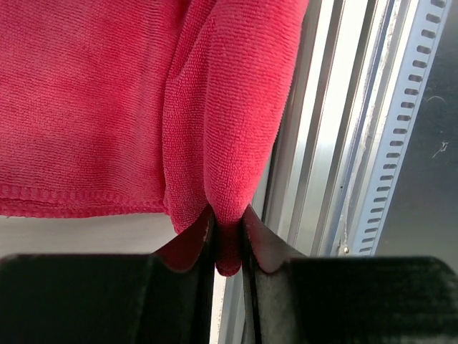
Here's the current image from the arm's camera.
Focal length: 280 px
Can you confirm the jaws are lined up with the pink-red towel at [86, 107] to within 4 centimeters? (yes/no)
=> No
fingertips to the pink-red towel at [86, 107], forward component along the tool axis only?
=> 3.0 centimeters
